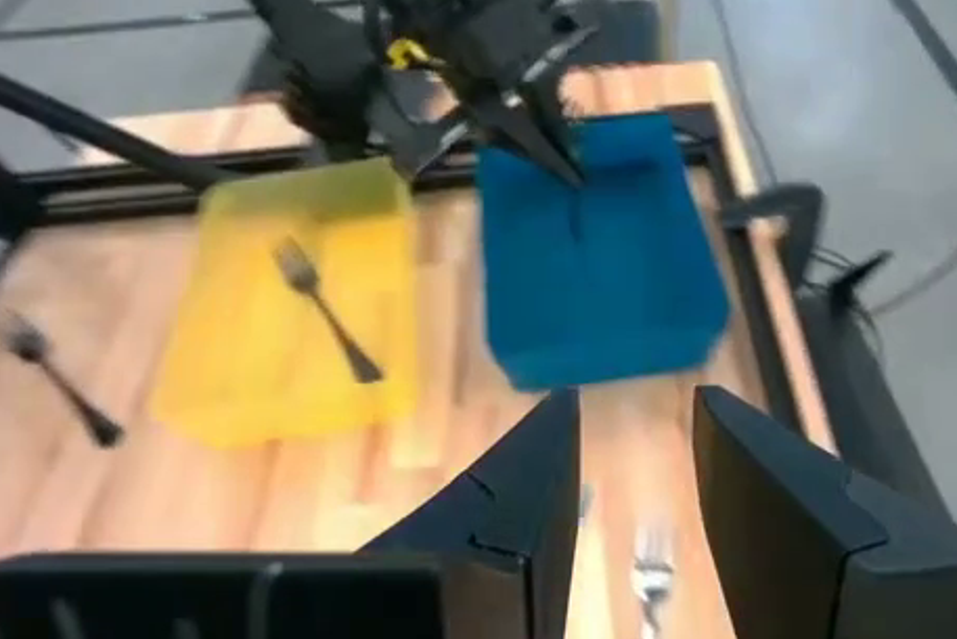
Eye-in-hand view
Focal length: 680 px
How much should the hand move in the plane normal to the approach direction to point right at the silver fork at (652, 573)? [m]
0.037 m right and 0.282 m down
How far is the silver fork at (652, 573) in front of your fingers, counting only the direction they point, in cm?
26.8 cm
